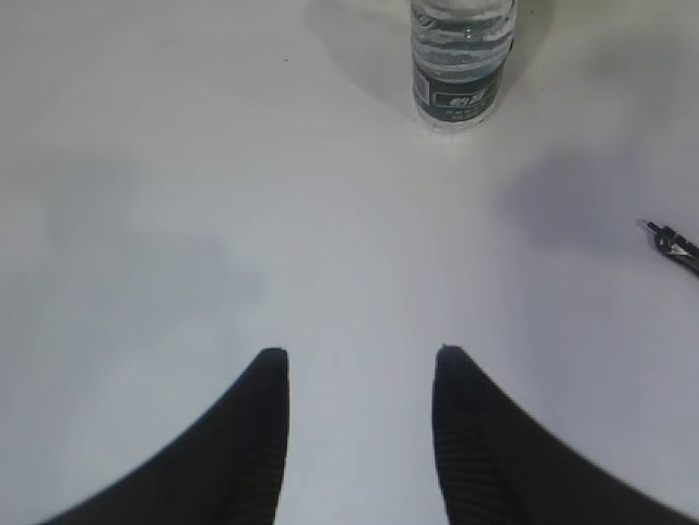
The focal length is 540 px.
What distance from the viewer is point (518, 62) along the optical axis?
0.403 meters

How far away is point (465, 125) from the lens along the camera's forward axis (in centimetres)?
37.8

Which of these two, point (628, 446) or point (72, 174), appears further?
point (72, 174)

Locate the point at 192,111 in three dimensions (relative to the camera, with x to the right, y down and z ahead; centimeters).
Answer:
(-12.5, -10.7, 43.1)

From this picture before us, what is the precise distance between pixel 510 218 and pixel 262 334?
0.193m

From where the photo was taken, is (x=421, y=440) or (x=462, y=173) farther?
(x=462, y=173)

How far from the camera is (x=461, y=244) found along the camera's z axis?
1.240 feet

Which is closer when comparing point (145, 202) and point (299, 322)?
point (299, 322)

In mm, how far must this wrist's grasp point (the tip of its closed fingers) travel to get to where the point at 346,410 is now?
256

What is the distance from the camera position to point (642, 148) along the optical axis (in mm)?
376

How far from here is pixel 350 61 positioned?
42.2cm

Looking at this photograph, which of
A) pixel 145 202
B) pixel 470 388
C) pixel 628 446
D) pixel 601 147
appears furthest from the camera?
pixel 145 202

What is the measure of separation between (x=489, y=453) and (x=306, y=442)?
306 mm

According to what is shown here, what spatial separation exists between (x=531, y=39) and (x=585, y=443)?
0.937 feet

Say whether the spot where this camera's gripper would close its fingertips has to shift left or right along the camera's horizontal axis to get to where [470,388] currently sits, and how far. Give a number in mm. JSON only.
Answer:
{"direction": "right", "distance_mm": 19}

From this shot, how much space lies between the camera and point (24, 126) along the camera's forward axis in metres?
0.449

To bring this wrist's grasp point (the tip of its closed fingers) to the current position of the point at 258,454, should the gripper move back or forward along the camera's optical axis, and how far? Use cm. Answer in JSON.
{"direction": "back", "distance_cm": 3.2}

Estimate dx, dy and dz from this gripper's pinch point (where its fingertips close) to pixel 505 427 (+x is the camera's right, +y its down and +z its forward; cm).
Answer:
(2.2, -0.3, -3.6)

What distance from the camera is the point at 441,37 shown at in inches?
11.71

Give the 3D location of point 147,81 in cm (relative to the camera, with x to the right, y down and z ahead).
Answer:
(-16.5, -13.4, 44.3)

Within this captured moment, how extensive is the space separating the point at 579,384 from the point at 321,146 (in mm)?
244

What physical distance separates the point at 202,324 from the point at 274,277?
0.062 metres

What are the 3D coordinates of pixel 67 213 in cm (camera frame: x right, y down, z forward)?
(-22.2, -2.4, 42.5)

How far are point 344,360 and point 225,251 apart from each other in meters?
0.120

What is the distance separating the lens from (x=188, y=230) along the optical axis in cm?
40.9

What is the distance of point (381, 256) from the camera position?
0.384 m

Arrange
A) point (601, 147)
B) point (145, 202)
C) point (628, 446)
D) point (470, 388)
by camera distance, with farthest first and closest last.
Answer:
point (145, 202) > point (601, 147) > point (628, 446) > point (470, 388)
